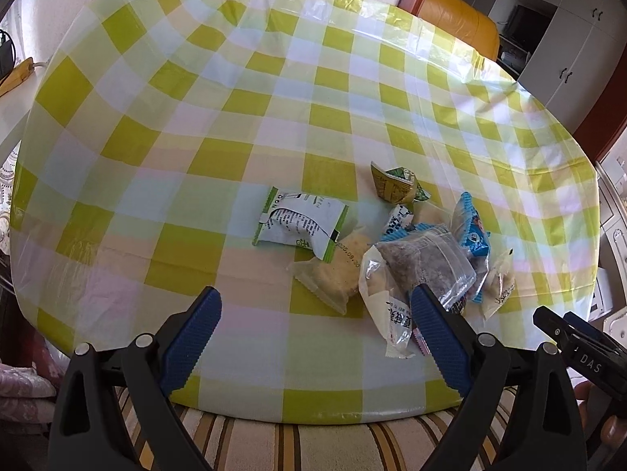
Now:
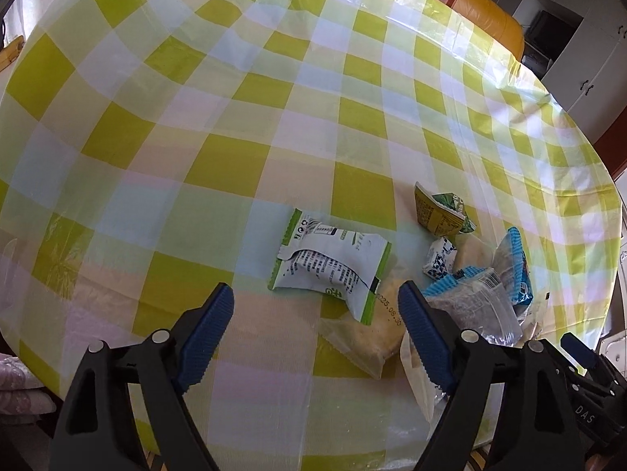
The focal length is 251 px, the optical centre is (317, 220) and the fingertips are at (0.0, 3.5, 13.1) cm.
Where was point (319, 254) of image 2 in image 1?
[288, 211]
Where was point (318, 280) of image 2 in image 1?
[289, 232]
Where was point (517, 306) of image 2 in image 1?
[474, 257]
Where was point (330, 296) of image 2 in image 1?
[301, 247]
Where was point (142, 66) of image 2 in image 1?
[146, 86]
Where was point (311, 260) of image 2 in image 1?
[282, 215]
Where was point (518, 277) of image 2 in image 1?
[468, 228]
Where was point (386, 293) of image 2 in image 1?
[346, 243]
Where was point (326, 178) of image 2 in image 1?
[298, 165]
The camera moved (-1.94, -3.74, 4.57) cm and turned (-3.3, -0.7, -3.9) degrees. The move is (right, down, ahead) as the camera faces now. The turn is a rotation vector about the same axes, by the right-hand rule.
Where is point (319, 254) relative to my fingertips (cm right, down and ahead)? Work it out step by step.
In image 1: (288, 211)
Lens distortion: small
Without the rotation = (288, 211) rotated by (3.3, 0.7, 3.9) degrees = (292, 195)
Shift in y = 195 - 254 = -59 px
Pixels from centre = 195 - 220 = -25 px
Depth = (focal length · move down - pixels from centre · move ahead) / shift = (251 · (-3.74) - (-25) · 4.57) / (-59) = (-938.74 - (-114.25)) / (-59) = -824.49 / (-59) = 14.0 cm
Right of the camera = (x - centre x) · depth / focal length = (319 - 317) · 14.0 / 251 = 0.1 cm
Down from the camera = (y - centre y) · depth / focal length = (254 - 220) · 14.0 / 251 = 1.9 cm
Offset = (right, down, depth) - fingertips = (0.1, 1.9, 14.0) - (0.0, 3.5, 13.1) = (0.1, -1.6, 0.9) cm
Between the fingers? maybe
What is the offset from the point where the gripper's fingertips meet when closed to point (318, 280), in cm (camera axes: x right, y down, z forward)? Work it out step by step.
In image 1: (289, 232)
Lens distortion: small
Without the rotation = (289, 232) rotated by (3.3, 0.7, 3.9) degrees = (292, 216)
Shift in y = 216 - 280 = -64 px
Pixels from centre = 216 - 220 = -4 px
Depth = (focal length · move down - pixels from centre · move ahead) / shift = (251 · (-3.74) - (-4) · 4.57) / (-64) = (-938.74 - (-18.28)) / (-64) = -920.46 / (-64) = 14.4 cm
Right of the camera = (x - centre x) · depth / focal length = (318 - 317) · 14.4 / 251 = 0.1 cm
Down from the camera = (y - centre y) · depth / focal length = (280 - 220) · 14.4 / 251 = 3.4 cm
Offset = (right, down, depth) - fingertips = (0.1, 3.4, 14.4) - (0.0, 3.5, 13.1) = (0.1, -0.1, 1.3) cm
Between the fingers? maybe
